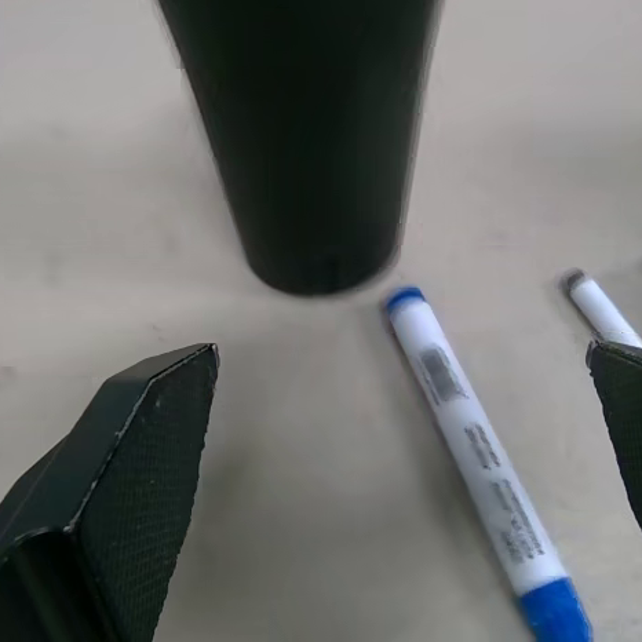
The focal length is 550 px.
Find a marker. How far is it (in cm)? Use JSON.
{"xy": [542, 583], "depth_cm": 13.1}
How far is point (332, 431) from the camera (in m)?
0.17
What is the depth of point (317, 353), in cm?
18.5
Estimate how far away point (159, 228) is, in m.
0.22
